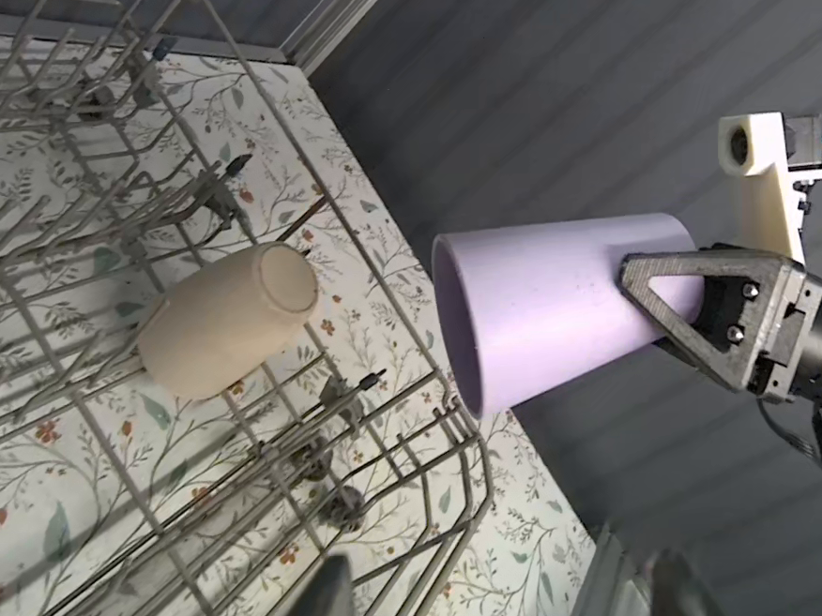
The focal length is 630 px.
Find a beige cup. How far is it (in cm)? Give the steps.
Position in the image: (228, 317)
Edges: (149, 373), (306, 261)
Size in pixels = sqrt((306 - 149)^2 + (373 - 261)^2) = 193 px
Real size: about 12.2 cm
Depth = focal length * real size / size in pixels = 630 * 12.2 / 193 = 39.8 cm
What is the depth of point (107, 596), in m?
0.370
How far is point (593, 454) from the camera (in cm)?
82.5
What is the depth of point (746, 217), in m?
0.366
